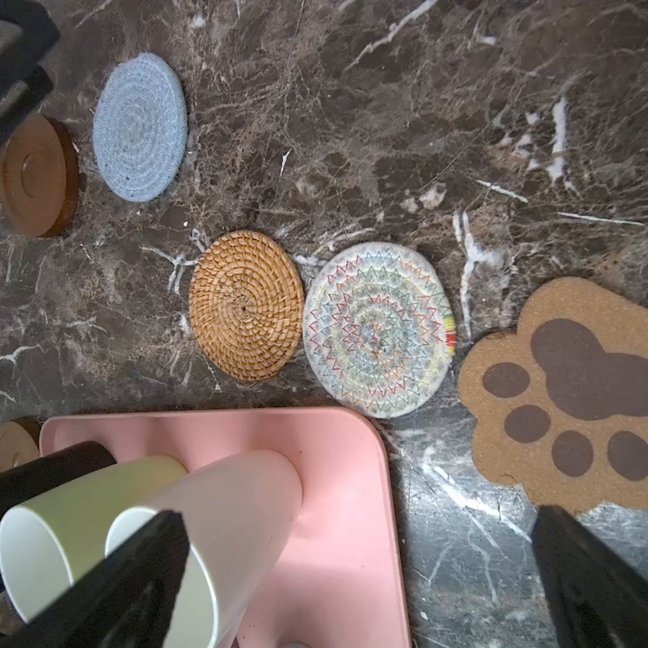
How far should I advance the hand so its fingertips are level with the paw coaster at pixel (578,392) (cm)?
9.9
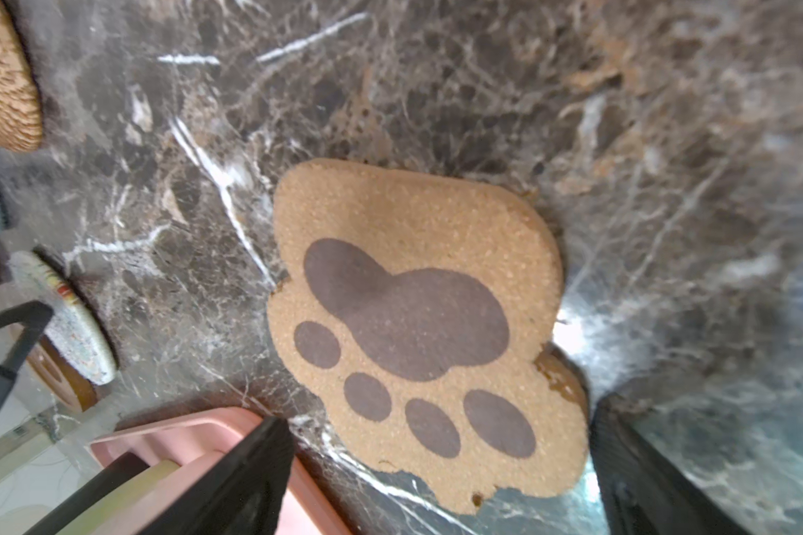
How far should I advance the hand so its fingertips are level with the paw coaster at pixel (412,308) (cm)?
1.9
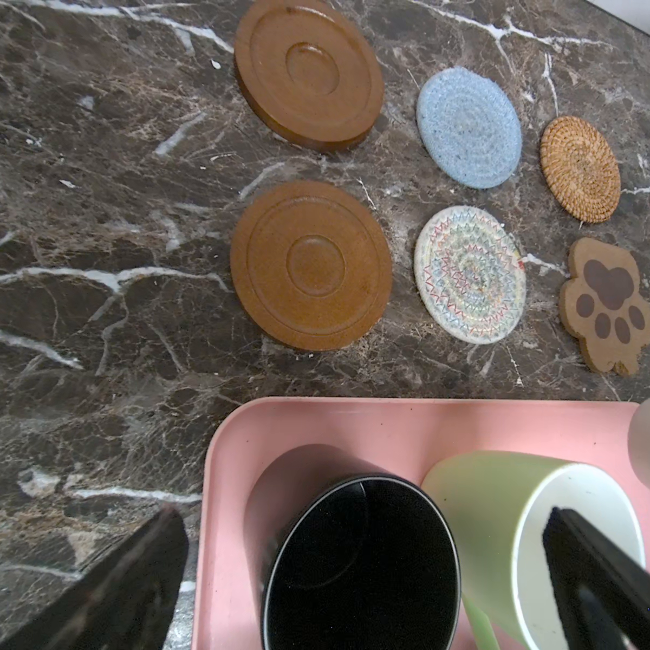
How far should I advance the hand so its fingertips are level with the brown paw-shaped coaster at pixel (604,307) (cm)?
25.0
